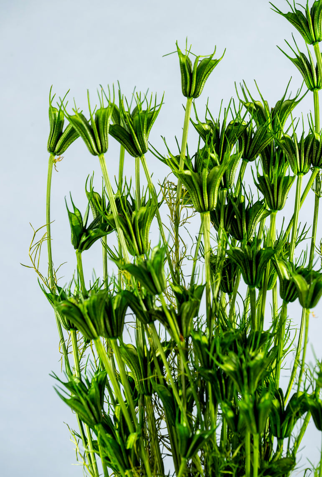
> Measure the straight-line distance from the green seed pod located at <57, 131> to the curved stem located at <178, 185>. Measure in inches. Round it. Use a full sentence.
The real-world distance between the green seed pod located at <57, 131> and the curved stem located at <178, 185> is approximately 3 in.
